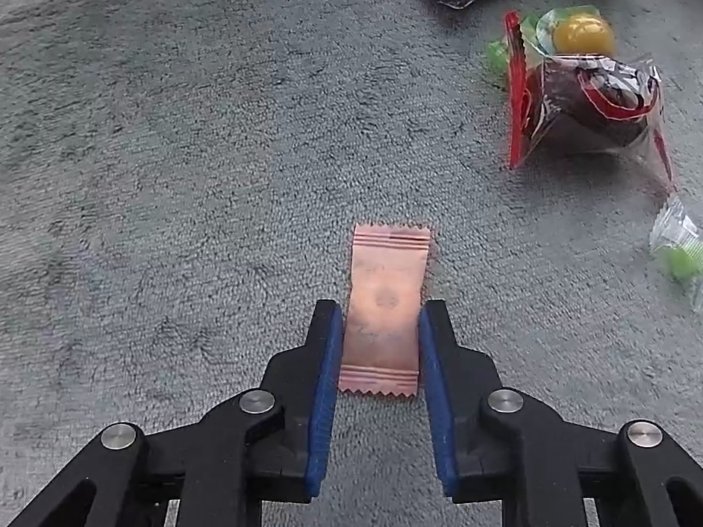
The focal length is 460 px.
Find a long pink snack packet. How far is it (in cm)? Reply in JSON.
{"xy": [379, 361], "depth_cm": 12.2}
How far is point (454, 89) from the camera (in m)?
0.163
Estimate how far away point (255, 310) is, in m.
0.126
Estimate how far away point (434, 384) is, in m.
0.091
